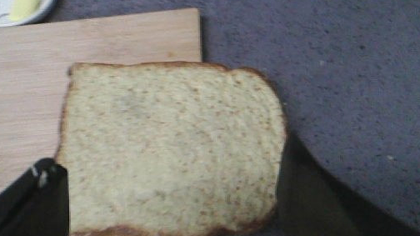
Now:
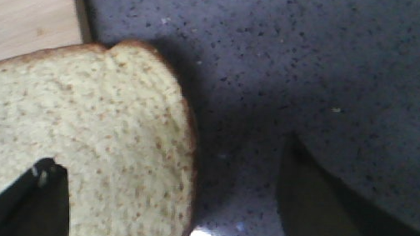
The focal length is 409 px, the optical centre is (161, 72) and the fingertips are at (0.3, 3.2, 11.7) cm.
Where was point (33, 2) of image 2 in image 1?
[169, 34]
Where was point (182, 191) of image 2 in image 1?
[274, 178]
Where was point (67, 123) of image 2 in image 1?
[191, 113]
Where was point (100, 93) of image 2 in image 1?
[219, 98]
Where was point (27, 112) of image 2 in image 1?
[161, 100]
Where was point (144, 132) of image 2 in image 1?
[250, 131]
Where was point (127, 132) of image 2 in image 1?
[237, 128]
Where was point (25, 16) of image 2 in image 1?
[161, 42]
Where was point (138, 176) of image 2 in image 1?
[241, 160]
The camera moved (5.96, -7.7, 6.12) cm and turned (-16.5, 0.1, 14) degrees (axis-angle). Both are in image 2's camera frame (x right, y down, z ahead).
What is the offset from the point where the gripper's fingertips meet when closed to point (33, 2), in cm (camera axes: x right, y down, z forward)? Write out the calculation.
Same point in image 1: (169, 34)
Lens distortion: small
With the camera's turn undone = (169, 34) rotated by (16.5, -0.1, -14) degrees = (144, -91)
Disparity in x = 144 − 33 = 111 px
Pixels from centre = 144 − 161 = -17 px
Depth = (focal length × move right − pixels from centre × move ahead) / disparity = (409 × 5.96 − (-17) × 6.12) / 111 = (2437.64 − (-104.04)) / 111 = 2541.68 / 111 = 22.9 cm
Right of the camera = (x − centre x) × depth / focal length = (33 − 161) × 22.9 / 409 = -7.2 cm
Down from the camera = (y − centre y) × depth / focal length = (2 − 72) × 22.9 / 409 = -3.9 cm
Offset = (right, down, depth) − fingertips = (-7.2, -3.9, 22.9) − (0.3, 3.2, 11.7) = (-7.5, -7.1, 11.2) cm
Would the fingertips close on that exact spot? no
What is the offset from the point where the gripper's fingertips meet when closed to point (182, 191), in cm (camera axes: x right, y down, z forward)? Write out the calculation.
Same point in image 1: (274, 178)
Lens distortion: small
With the camera's turn undone = (274, 178) rotated by (16.5, -0.1, -14) degrees = (278, 30)
Disparity in y = 30 − 191 = -161 px
Pixels from centre = 30 − 72 = -42 px
Depth = (focal length × move down − pixels from centre × move ahead) / disparity = (409 × (-7.7) − (-42) × 6.12) / (-161) = (-3149.3 − (-257.04)) / (-161) = -2892.26 / (-161) = 18.0 cm
Right of the camera = (x − centre x) × depth / focal length = (182 − 161) × 18.0 / 409 = 0.9 cm
Down from the camera = (y − centre y) × depth / focal length = (191 − 72) × 18.0 / 409 = 5.2 cm
Offset = (right, down, depth) − fingertips = (0.9, 5.2, 18.0) − (0.3, 3.2, 11.7) = (0.6, 2.0, 6.3) cm
Would the fingertips close on that exact spot? no
